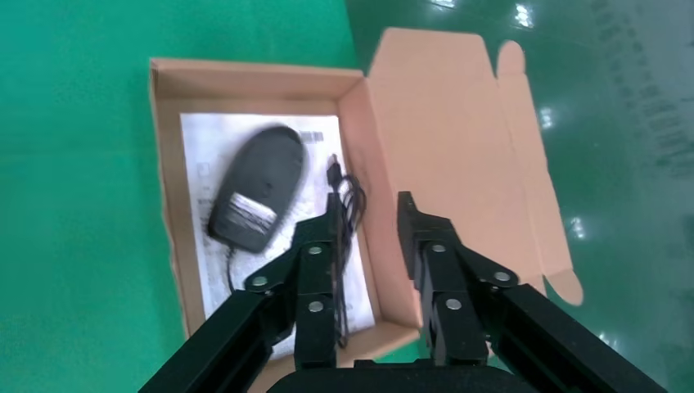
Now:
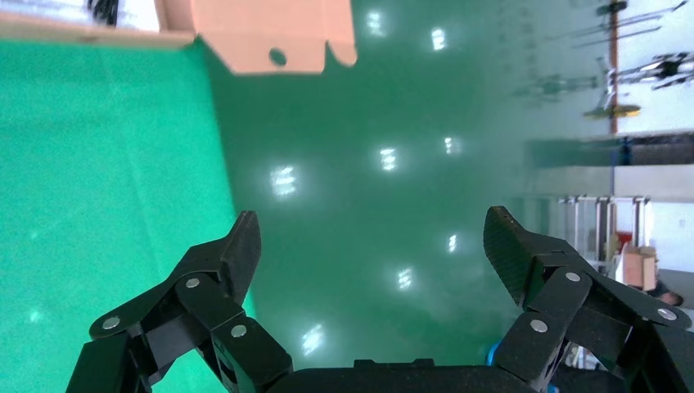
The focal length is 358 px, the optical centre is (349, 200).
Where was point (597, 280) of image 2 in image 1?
on the gripper
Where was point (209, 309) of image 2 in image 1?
on the gripper
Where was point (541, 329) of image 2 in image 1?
on the gripper
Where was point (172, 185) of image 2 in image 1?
out of view
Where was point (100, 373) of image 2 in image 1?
on the gripper
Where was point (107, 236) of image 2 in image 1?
out of view
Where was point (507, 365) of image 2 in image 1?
on the gripper
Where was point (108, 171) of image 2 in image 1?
out of view
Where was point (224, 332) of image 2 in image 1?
on the gripper
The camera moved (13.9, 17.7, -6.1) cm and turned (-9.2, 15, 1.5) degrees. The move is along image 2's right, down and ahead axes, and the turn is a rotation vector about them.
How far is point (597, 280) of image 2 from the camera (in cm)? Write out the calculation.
In image 1: it moves with the camera, so can't triangulate
Depth ~ 10.1 cm
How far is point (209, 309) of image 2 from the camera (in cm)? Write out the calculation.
In image 1: it moves with the camera, so can't triangulate
Depth ~ 8.9 cm
